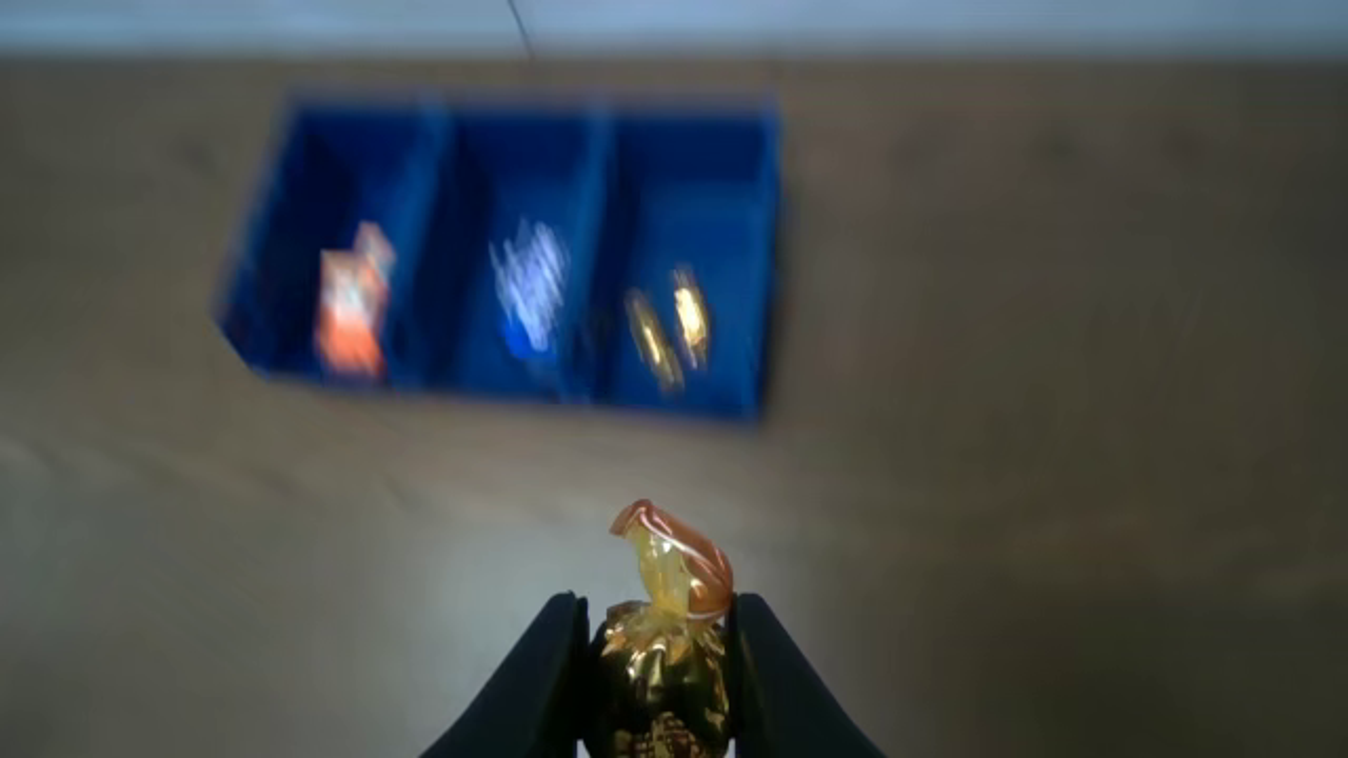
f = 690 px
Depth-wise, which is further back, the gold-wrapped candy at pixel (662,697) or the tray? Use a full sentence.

In this photo, of the gold-wrapped candy at pixel (662,697) and the tray, the more distant one is the tray.

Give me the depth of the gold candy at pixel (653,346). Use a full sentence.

The z-distance from the camera to the gold candy at pixel (653,346) is 423 mm.

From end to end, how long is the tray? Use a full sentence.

Based on the photo, the length of the tray is estimated at 296 mm.

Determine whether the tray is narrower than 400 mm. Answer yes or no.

yes

